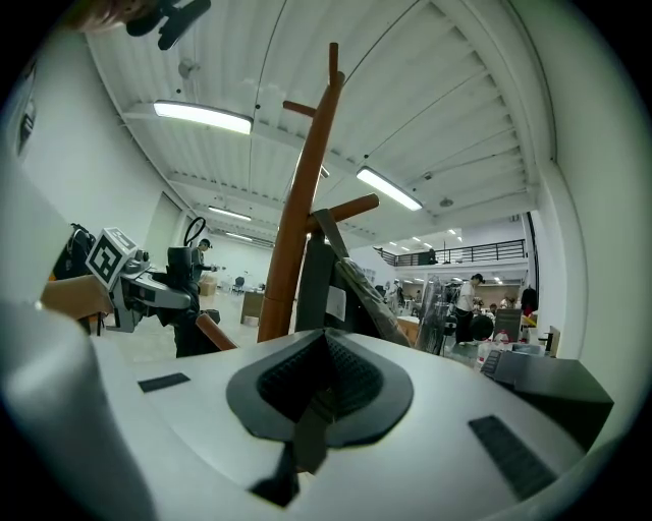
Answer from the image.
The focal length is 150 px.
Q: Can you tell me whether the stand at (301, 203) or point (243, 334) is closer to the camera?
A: the stand at (301, 203)
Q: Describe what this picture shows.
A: A wide, fisheye view of a bright indoor workspace with a white ceiling, a tall brown wooden post with pegs, robotic equipment on the left, and people in the background.
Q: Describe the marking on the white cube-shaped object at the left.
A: It has a black-and-white blocky square pattern, like a fiducial marker.
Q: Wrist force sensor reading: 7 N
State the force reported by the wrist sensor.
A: 7 N
